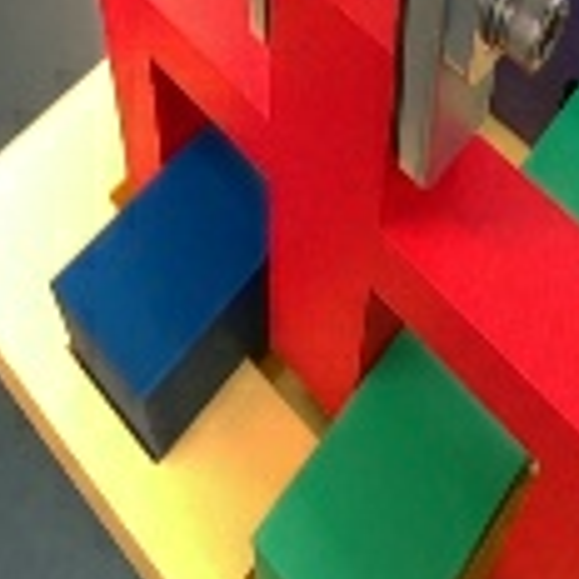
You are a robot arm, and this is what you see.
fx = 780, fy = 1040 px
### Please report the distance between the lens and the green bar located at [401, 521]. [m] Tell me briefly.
0.174 m from the camera.

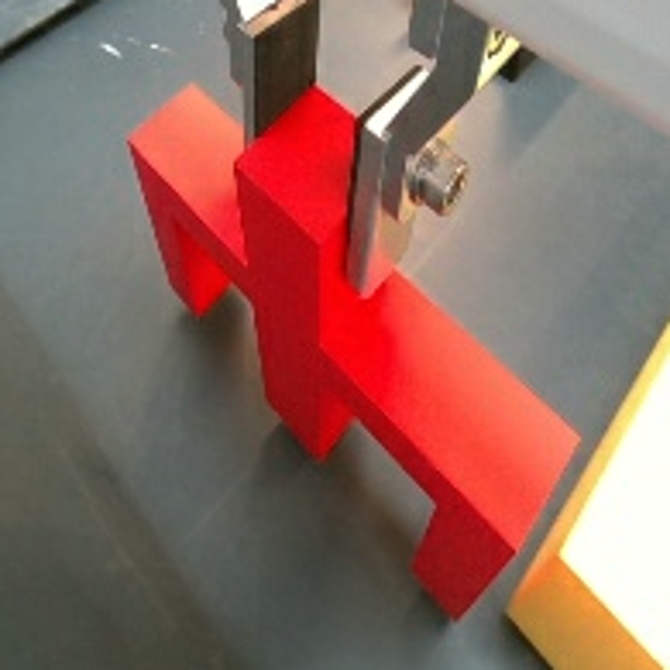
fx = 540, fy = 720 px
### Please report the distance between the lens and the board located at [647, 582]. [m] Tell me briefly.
0.151 m from the camera.

